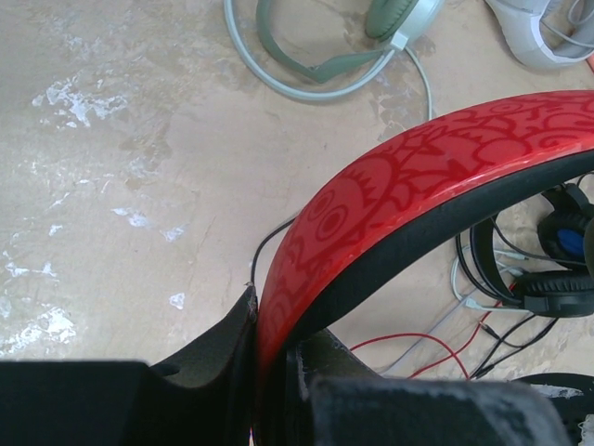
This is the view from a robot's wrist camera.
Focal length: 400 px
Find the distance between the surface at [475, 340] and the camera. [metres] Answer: 0.560 m, roughly.
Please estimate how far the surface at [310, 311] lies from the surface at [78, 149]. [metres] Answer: Around 0.364 m, point to point.
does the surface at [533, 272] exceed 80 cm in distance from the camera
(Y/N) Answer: N.
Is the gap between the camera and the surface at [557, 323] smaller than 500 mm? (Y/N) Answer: N.
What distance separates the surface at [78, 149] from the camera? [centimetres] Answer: Looks like 37.4 cm.
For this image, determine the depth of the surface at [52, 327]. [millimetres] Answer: That's 379 mm.
